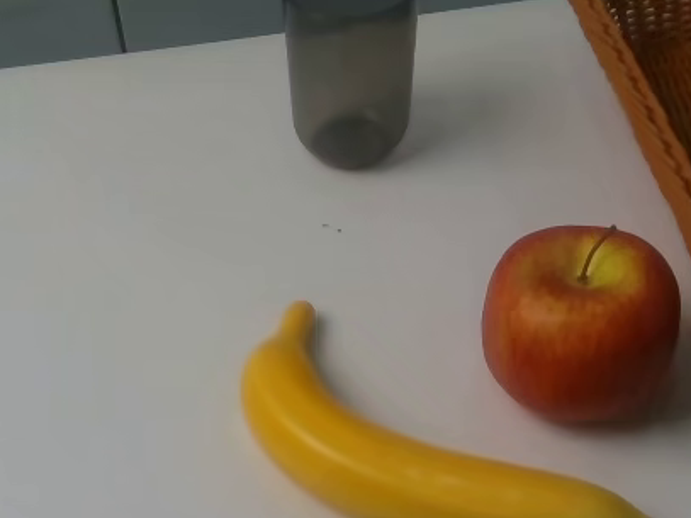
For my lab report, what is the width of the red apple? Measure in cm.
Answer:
7.6
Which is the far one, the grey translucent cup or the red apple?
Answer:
grey translucent cup
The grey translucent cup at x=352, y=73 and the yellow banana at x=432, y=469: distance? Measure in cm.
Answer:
22.5
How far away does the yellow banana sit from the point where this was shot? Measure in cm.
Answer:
40.5
